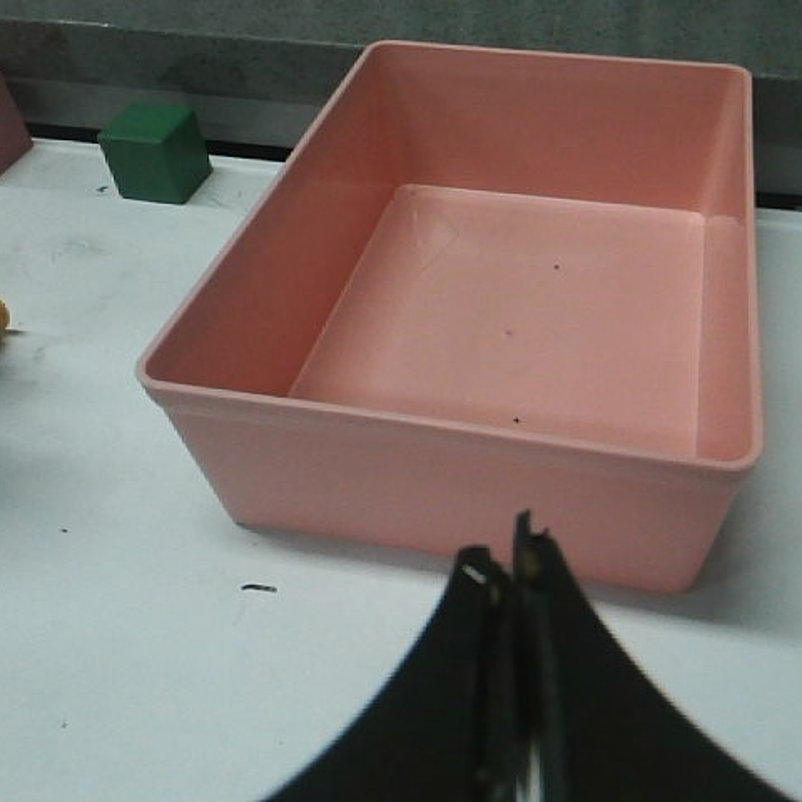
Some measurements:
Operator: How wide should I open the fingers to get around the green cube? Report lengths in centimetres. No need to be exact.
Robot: 6 cm.
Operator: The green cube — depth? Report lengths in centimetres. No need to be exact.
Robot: 55 cm.
